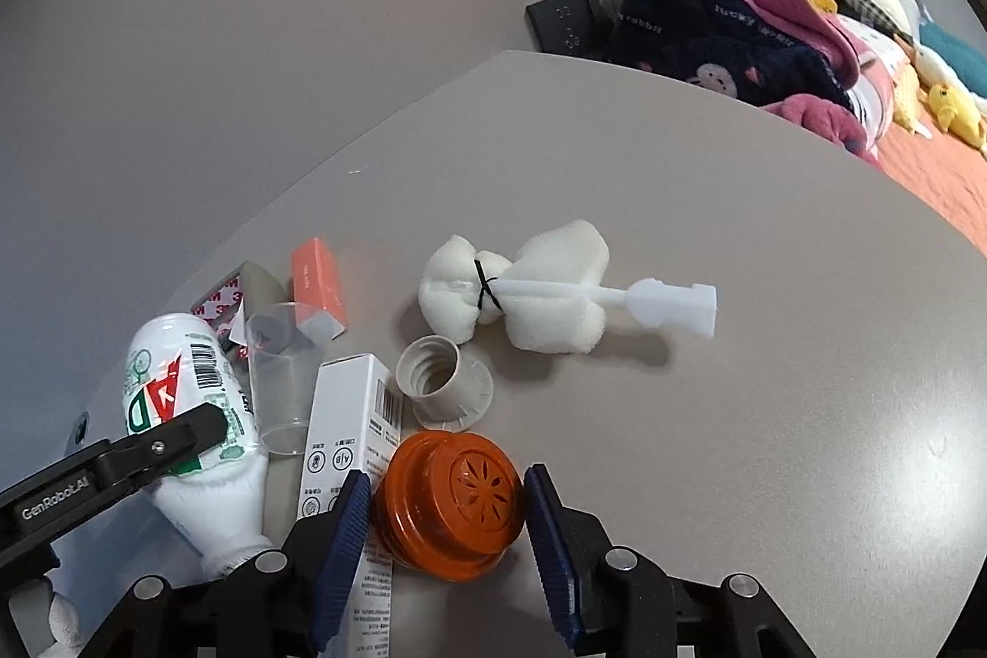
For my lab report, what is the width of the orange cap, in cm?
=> 4.0
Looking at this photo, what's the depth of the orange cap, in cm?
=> 10.3
